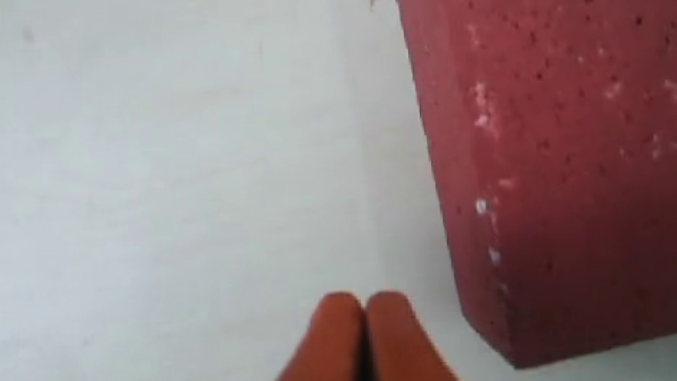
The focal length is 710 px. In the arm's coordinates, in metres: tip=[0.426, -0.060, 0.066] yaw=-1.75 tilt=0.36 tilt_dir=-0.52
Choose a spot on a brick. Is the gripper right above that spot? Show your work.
Brick: pixel (608, 6)
Where the gripper would land: (326, 268)
Offset right in the picture ≈ 0.056 m
Offset up in the picture ≈ 0.064 m
Picture right, in the arm's axes = (cos(yaw), sin(yaw)) = (cos(-1.75), sin(-1.75)) = (-0.178, -0.984)
Picture up, in the arm's axes = (-sin(yaw), cos(yaw)) = (0.984, -0.178)
Move = offset right · picture right + offset up · picture up = 0.056 · (-0.178, -0.984) + 0.064 · (0.984, -0.178) = (0.053, -0.066) m
Target = tip + move = (0.426, -0.060) + (0.053, -0.066) = (0.479, -0.126) m
Distance to move = √(0.053² + (-0.066)²) = 0.085 m
Lined up (within 0.02 m)? 0.085 ≥ 0.02, so no
